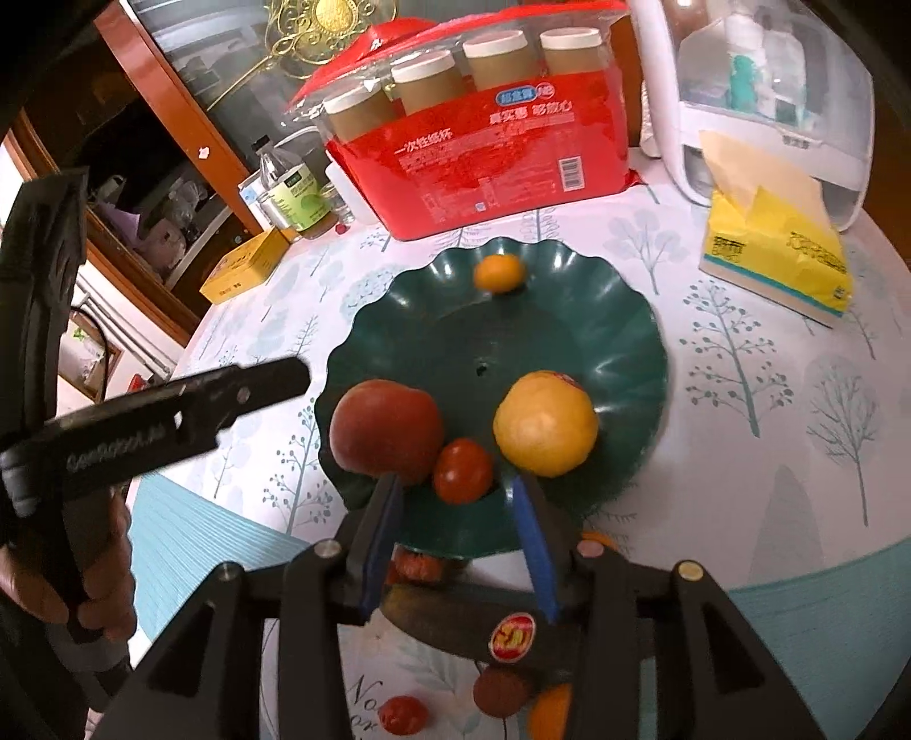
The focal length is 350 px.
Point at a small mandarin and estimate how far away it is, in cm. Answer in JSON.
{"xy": [500, 274], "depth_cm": 24.2}
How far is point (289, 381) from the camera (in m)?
0.133
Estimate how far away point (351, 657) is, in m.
0.167
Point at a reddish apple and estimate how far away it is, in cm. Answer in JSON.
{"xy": [388, 427], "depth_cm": 17.3}
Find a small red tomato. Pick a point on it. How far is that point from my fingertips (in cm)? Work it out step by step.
Where the fingertips would meet: pixel (459, 487), depth ≈ 12.9 cm
Small red tomato: pixel (463, 470), depth ≈ 18.0 cm
Ahead = object depth − fingertip depth = 18.0 − 12.9 = 5.1 cm
Right of the fingertips ≈ 0.2 cm
Down from the fingertips ≈ 0.5 cm
Total distance = √(ahead² + right² + down²) = √(5.1² + 0.2² + 0.5²) = 5.1 cm
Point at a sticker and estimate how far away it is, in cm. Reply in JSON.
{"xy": [513, 635], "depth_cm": 12.6}
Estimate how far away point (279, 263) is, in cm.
50.0
